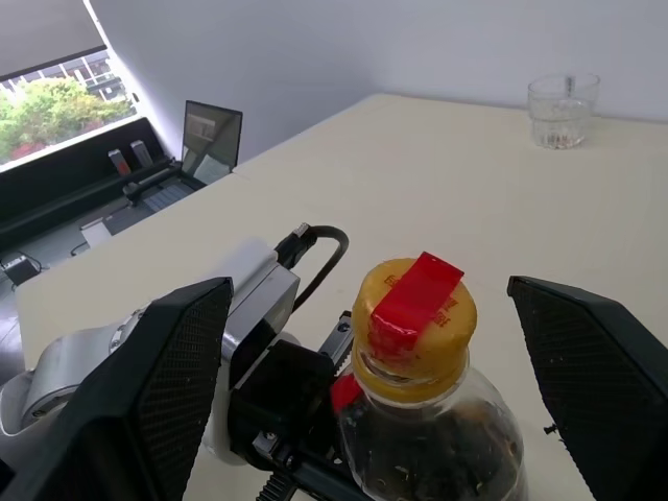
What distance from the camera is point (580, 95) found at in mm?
518

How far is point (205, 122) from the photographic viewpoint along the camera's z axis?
39.73 inches

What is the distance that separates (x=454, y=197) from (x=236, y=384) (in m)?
0.417

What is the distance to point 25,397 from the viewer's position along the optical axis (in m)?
0.225

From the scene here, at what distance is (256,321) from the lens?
0.163 meters

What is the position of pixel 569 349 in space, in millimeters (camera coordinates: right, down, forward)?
(47, 19, 79)

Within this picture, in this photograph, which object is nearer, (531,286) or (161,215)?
(531,286)

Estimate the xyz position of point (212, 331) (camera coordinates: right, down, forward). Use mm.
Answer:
(-25, 17, 89)

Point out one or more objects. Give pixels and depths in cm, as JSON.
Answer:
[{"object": "red seal strip", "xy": [418, 293], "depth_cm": 8.9}]

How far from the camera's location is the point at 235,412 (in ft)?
0.576

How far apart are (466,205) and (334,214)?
0.170 meters

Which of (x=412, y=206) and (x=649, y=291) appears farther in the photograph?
(x=412, y=206)

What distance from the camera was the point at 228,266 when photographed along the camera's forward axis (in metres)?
0.176

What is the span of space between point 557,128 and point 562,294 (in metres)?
0.541

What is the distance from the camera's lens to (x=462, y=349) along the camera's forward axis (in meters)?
0.089

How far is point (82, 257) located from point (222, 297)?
678 mm

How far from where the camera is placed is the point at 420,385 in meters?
0.092
